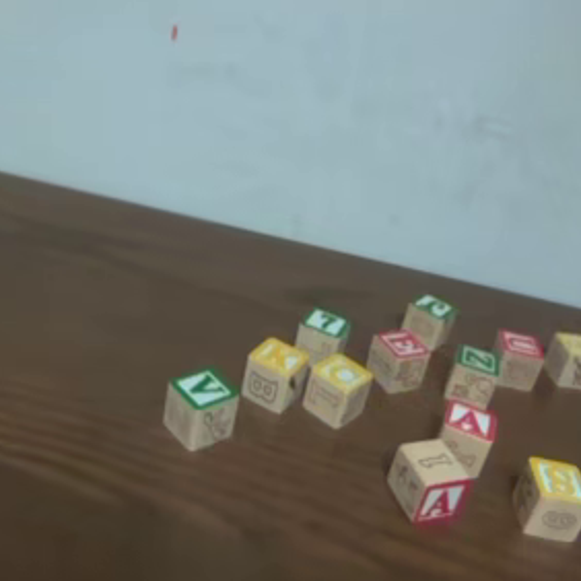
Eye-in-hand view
Tapping the block at [429, 481] on its left side as the camera sees it: will that move the block at [429, 481] away from the yellow-faced cube at [336, 394]?
Yes.
Suppose the image is mirrored so that its top and bottom trade places. Is the block at [429, 481] then on the right or left side?
Right.
